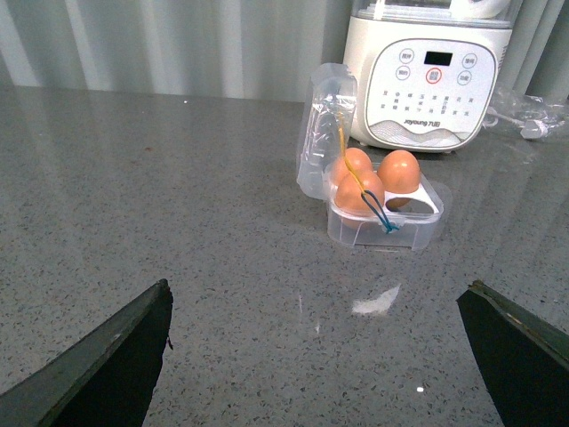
- more remote of the spot at x=191, y=285 and the spot at x=564, y=259: spot at x=564, y=259
- the spot at x=506, y=100 to the spot at x=191, y=285 straight line (cm): 65.3
- the spot at x=564, y=259 distance from the spot at x=93, y=79 (cm): 83.7
- the spot at x=303, y=377 camera depth (cm): 20.7
- the spot at x=233, y=388 / the spot at x=303, y=377 distance (cm): 4.1
